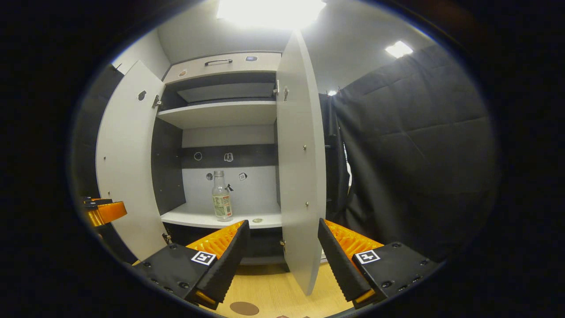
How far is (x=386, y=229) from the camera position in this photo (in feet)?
2.057

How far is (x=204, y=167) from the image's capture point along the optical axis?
22.97 inches

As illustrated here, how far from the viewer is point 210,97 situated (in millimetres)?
545

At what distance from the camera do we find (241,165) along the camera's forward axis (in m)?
0.616

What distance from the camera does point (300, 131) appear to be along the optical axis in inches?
8.71

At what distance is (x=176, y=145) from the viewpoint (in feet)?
1.701

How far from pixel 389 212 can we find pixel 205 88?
125.3 cm

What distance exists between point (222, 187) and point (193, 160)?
0.986ft

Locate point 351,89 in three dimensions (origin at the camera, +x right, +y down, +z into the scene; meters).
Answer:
(0.553, -0.667, 0.910)

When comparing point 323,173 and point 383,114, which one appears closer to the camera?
point 323,173

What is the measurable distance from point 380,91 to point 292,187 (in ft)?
3.030

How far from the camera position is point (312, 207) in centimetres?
18.5

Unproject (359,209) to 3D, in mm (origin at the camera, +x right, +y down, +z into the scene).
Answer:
(591, 419, 927)

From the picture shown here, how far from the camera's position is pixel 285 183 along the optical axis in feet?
1.172

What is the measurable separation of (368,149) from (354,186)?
373 millimetres

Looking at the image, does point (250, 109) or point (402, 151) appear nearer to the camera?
point (250, 109)

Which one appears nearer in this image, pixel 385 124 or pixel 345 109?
pixel 385 124

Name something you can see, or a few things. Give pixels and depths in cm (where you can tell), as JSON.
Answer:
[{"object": "bottle", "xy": [221, 196], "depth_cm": 40.0}, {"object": "coaster", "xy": [244, 308]}]
